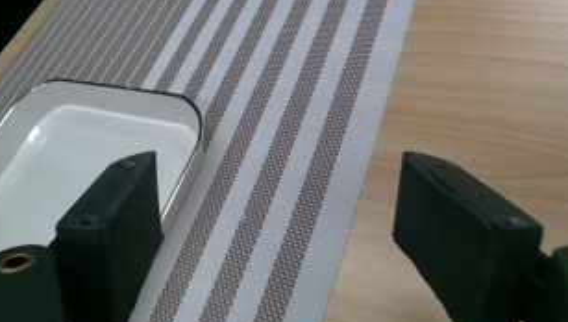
**Question:** If I'm looking through this camera, how far away is point (524,182)?
**Answer:** 16.3 centimetres.

**Question:** Tell me how far into the scene point (189,282) sits, measured from the camera.
**Answer:** 17.5 centimetres.

**Question:** What's the distance from my viewpoint to the white tray at (49,178)?
**Answer:** 22.9 centimetres.

**Question:** From this vantage point, how far off is point (219,243)?
**Answer:** 18.1 centimetres.

**Question:** Determine whether point (215,234) is positioned at a distance of less than 7.8 centimetres from the camera. (Y/N)
**Answer:** N.

